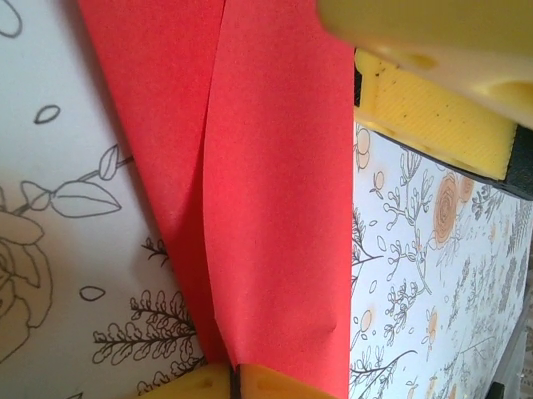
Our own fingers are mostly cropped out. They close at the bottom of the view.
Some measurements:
Q1. fingertips to the red sheet at <231, 92>, full move in tool frame pls
Roughly is fine. Answer in a sentence.
A1. Seen from the gripper's frame, the fingertips reach the red sheet at <231, 92> by moving 0 cm to the left, 6 cm up and 1 cm forward.

